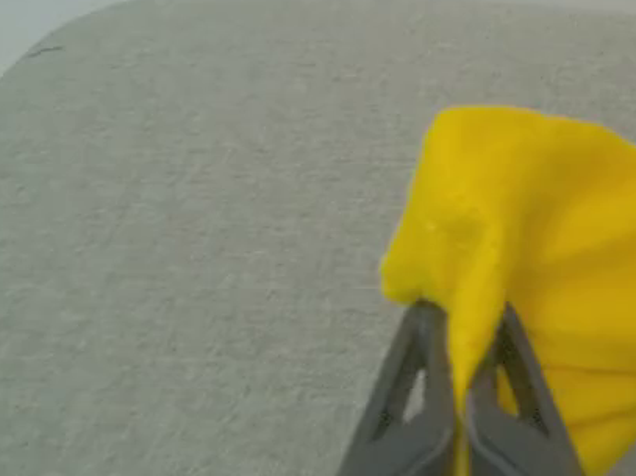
Query: The spot at pixel (496,64) and the spot at pixel (285,411): which one is nearer to the camera?
Result: the spot at pixel (285,411)
Query: So is the spot at pixel (147,191) further from the camera than 120 millimetres, would you say?
Result: yes
Query: Judging from the image, how far is the spot at pixel (313,275) from the spot at pixel (147,191)? No need to be exact. Spell it out.
Result: seventy-four millimetres
Query: Camera-to-spot at pixel (163,28) range? No need to be exact. Spell it out.
Result: three hundred sixty-one millimetres
Query: Any idea how far the spot at pixel (285,411) is from the spot at pixel (163,28)? No need to be exact. Spell it out.
Result: two hundred twenty-two millimetres
